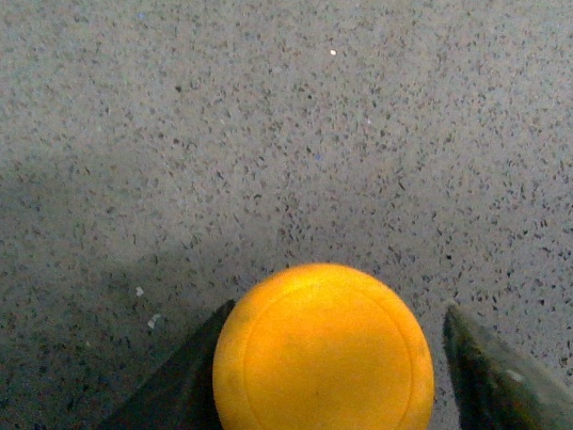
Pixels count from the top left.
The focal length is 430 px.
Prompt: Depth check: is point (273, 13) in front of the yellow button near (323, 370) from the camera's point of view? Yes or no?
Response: no

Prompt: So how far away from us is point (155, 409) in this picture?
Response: 65 mm

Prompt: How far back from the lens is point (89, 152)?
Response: 166 mm

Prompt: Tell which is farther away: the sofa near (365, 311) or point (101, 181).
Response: I don't see any sofa in this image.

